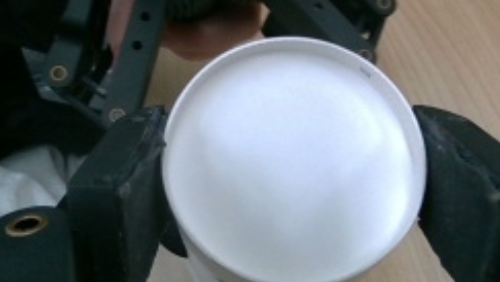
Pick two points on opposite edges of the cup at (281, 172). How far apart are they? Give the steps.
Actual size ~ 4.9 cm
Endpoints: (191, 82), (373, 264)
Size in pixels = sqrt((373 - 191)**2 + (264 - 82)**2) = 257 px
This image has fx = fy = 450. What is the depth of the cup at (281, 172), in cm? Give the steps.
Distance = focal length * actual size / size in pixels = 450 * 4.9 / 257 = 8.6 cm
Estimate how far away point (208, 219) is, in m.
0.083
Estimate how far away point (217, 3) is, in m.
0.205
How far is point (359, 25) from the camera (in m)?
0.169
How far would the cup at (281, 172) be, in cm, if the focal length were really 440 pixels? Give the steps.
Distance = focal length * actual size / size in pixels = 440 * 4.9 / 257 = 8.4 cm
